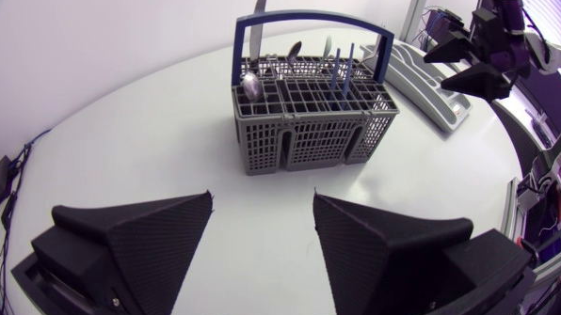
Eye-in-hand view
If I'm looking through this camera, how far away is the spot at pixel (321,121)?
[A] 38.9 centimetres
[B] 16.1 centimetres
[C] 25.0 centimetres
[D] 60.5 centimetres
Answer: [C] 25.0 centimetres
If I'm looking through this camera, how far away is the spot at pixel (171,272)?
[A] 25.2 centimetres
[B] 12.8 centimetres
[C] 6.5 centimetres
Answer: [C] 6.5 centimetres
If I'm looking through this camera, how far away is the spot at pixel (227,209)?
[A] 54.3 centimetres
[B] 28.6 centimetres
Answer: [B] 28.6 centimetres
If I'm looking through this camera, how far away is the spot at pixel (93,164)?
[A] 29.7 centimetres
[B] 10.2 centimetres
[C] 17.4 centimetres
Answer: [A] 29.7 centimetres
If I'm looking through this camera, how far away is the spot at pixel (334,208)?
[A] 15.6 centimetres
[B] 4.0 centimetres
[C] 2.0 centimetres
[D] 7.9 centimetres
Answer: [D] 7.9 centimetres
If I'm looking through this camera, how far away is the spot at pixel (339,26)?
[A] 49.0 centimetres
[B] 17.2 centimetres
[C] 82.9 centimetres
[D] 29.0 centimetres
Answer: [C] 82.9 centimetres
